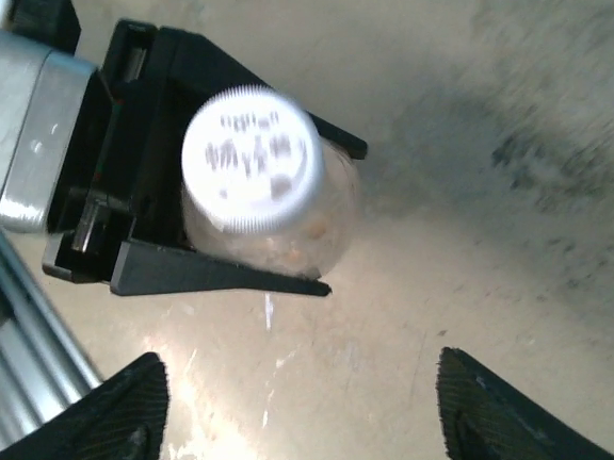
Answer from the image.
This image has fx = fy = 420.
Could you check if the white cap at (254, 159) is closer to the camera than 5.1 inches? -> Yes
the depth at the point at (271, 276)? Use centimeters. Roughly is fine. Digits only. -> 15
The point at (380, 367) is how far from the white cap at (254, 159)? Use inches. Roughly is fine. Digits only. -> 11
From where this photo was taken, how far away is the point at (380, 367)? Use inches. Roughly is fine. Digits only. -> 13
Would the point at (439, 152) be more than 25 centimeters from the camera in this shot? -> Yes
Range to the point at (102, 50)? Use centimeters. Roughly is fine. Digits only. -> 49
